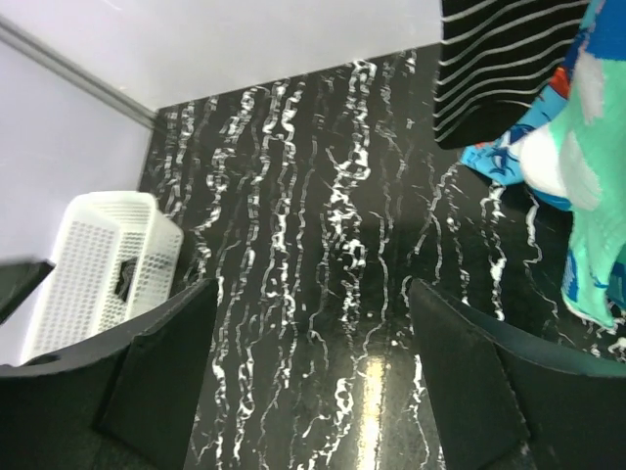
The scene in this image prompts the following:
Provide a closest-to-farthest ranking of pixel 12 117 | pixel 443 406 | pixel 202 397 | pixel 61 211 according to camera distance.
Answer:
pixel 443 406 → pixel 202 397 → pixel 12 117 → pixel 61 211

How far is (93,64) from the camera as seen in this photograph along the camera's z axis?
734 mm

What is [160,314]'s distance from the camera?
0.105 metres

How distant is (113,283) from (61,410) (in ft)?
2.655

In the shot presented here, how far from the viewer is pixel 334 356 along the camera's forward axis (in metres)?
0.523

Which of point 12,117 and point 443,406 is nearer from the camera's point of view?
point 443,406

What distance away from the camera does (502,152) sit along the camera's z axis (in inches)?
18.42

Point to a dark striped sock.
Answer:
[504, 64]

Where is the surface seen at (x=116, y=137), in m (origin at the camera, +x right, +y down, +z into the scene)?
(-0.444, -0.225, 0.843)

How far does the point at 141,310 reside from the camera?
24.71 inches

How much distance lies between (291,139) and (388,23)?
9.10 inches

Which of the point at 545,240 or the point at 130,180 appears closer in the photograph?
the point at 545,240

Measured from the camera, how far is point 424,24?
549 mm

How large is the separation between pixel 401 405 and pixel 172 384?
42.4 cm

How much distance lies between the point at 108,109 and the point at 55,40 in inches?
6.42

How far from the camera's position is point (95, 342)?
8.8 centimetres

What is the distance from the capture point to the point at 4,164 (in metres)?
0.662

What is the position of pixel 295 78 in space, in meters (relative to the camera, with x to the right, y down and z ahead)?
(-0.038, -0.292, 0.695)
